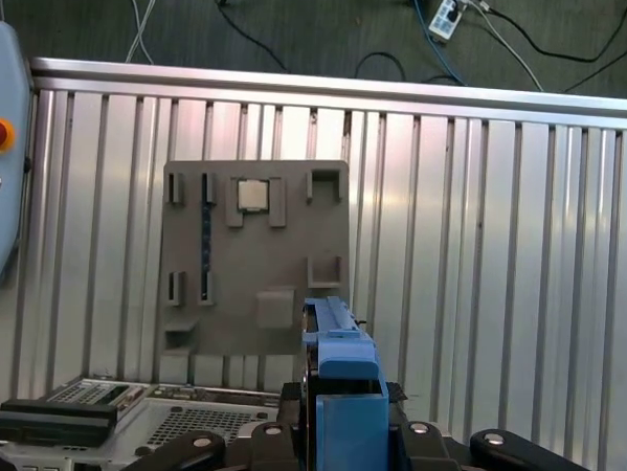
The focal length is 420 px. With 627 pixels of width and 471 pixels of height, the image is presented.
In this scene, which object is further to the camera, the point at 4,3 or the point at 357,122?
the point at 4,3

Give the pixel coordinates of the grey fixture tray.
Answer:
[256, 333]

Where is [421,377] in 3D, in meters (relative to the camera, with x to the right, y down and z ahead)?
(0.123, 0.162, 0.472)

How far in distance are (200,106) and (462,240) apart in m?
0.34

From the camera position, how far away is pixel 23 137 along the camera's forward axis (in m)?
0.44

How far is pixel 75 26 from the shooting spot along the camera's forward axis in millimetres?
1337

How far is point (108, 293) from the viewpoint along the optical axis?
46.8 centimetres

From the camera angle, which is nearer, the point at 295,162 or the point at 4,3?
the point at 295,162

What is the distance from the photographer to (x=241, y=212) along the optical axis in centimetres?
45.8

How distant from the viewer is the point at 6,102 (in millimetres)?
439

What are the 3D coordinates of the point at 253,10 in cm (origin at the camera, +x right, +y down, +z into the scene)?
(-19.2, -72.2, 133.7)

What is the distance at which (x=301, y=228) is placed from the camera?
465 mm

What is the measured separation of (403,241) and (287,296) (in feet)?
0.65

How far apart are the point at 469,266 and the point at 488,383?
0.14 meters

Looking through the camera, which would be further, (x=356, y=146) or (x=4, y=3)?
(x=4, y=3)

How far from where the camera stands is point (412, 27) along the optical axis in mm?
1342

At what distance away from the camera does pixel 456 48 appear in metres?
1.34

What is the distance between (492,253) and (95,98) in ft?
1.61
